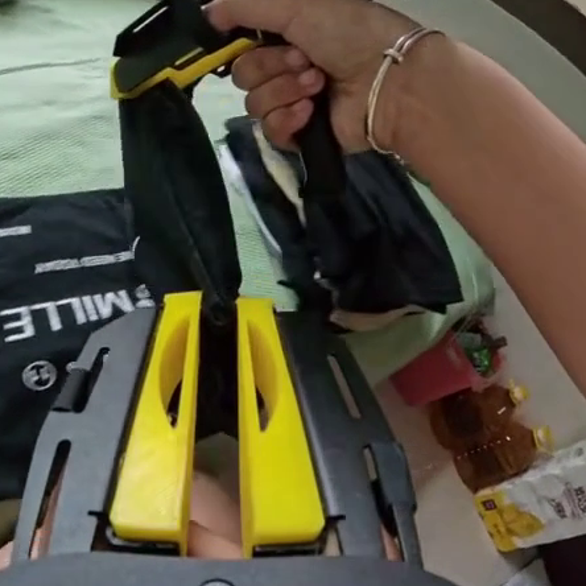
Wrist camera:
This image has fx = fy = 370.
Point 383,190 sits deeper in the scene than point 41,368, by 6.7 inches.
The range offset of point 474,379 beyond point 364,524 is 40.4 inches.
Of the pair point 231,143 and point 376,184, the one farther out is point 231,143.
Seen from the camera, point 408,376 lies at a depth of 50.0 inches.
